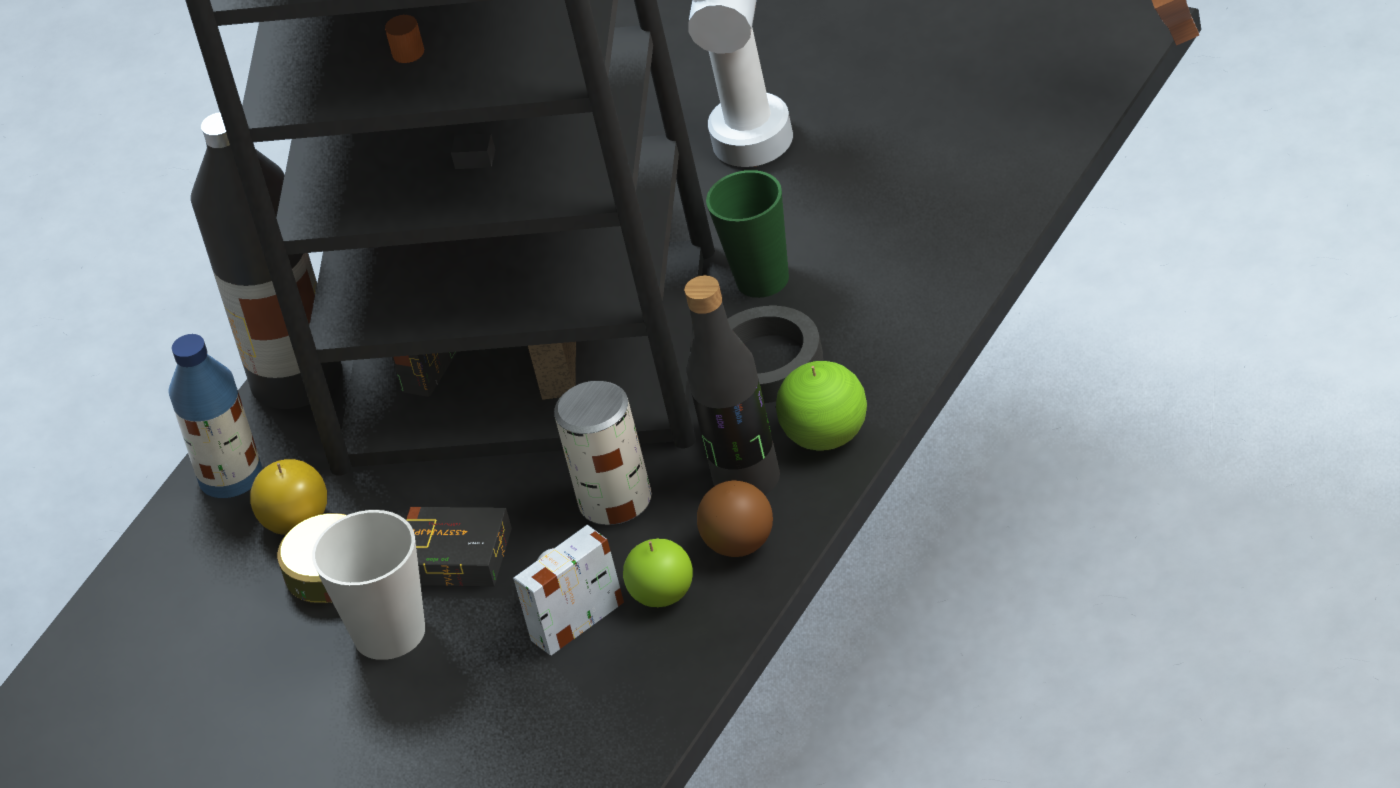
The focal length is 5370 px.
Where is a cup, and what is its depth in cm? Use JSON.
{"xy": [373, 581], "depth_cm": 461.4}
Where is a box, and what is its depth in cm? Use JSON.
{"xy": [459, 544], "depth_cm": 474.6}
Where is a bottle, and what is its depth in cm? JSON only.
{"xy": [251, 273], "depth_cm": 484.5}
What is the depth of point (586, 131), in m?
4.736
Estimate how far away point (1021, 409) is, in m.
5.802
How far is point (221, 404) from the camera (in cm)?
481.5
